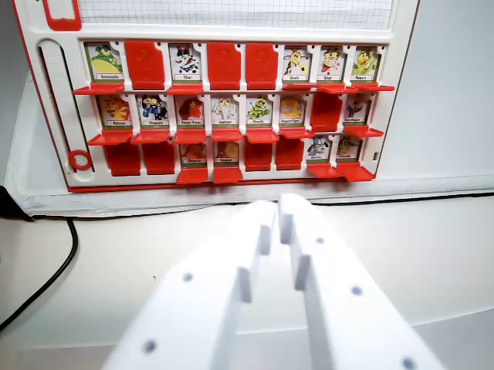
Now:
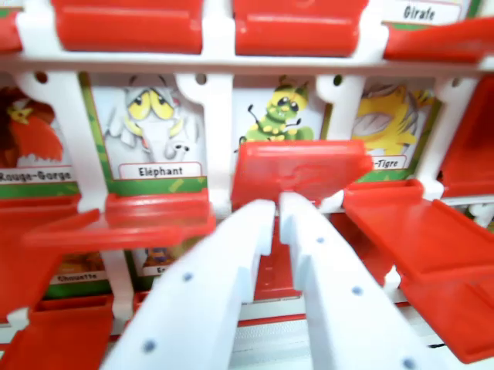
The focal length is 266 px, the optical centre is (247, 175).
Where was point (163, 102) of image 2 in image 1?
[227, 102]
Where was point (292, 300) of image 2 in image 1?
[266, 172]
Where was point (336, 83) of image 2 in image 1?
[273, 96]
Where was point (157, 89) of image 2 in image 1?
[226, 98]
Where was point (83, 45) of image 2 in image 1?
[214, 88]
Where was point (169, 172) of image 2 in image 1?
[227, 122]
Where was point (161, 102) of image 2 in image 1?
[227, 101]
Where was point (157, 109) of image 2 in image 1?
[226, 103]
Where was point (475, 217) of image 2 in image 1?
[331, 141]
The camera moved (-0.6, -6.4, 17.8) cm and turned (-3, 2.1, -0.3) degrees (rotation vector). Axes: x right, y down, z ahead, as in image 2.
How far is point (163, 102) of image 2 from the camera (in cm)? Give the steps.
Match in image 1: (227, 102)
Lens distortion: small
Corrected for the turn = (227, 102) rotated by (3, -2.1, 0.3) degrees = (217, 86)
Parallax in x = 217 - 163 = 54 px
Pixels from centre = 217 - 247 = -30 px
Depth = (focal length · move right - pixels from centre · move ahead) / parallax = (266 · (-0.6) - (-30) · 17.8) / 54 = (-159.6 - (-534)) / 54 = 374.4 / 54 = 6.9 cm
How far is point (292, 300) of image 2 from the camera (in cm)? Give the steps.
Match in image 1: (266, 172)
Lens distortion: small
Corrected for the turn = (266, 172) rotated by (3, -2.1, 0.3) degrees = (256, 158)
Parallax in y = 158 - 300 = -142 px
Pixels from centre = 158 - 175 = -17 px
Depth = (focal length · move down - pixels from centre · move ahead) / parallax = (266 · (-6.4) - (-17) · 17.8) / (-142) = (-1702.4 - (-302.6)) / (-142) = -1399.8 / (-142) = 9.9 cm
